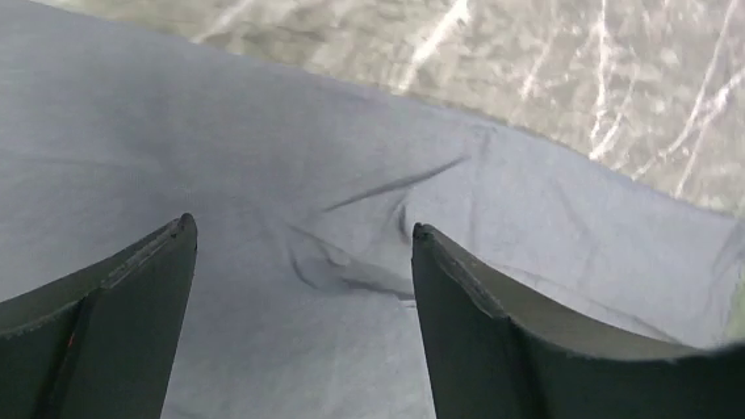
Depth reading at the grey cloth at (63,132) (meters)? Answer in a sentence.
From where the picture was taken, the grey cloth at (63,132) is about 0.197 metres away.
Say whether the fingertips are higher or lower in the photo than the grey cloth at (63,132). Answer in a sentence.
The fingertips are lower in the photo.
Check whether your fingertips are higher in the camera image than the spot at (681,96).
No.
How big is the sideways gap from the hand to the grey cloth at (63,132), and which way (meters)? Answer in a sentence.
Laterally, the grey cloth at (63,132) lies away from the gripper tips by 0.095 metres left.
